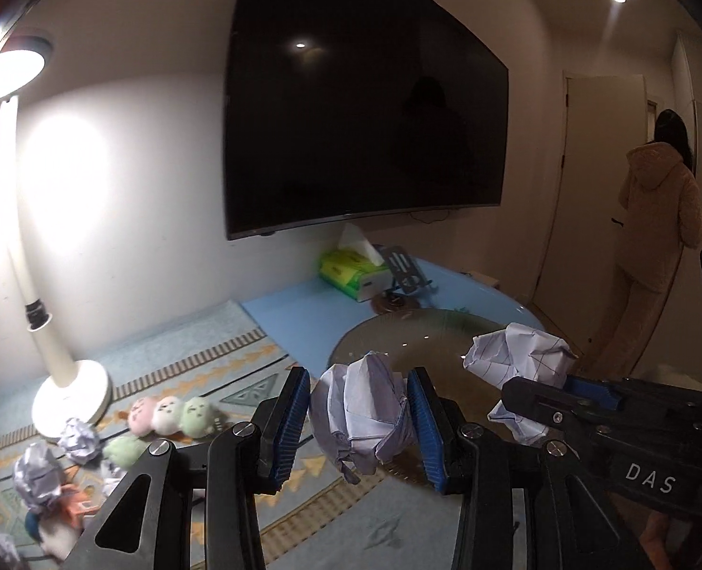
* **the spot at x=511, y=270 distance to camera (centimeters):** 159.4
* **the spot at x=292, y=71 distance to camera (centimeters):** 32.7
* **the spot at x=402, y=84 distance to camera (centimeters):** 46.4
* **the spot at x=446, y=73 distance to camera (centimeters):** 53.5
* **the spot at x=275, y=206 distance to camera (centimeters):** 39.3
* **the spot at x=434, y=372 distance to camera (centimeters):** 36.6
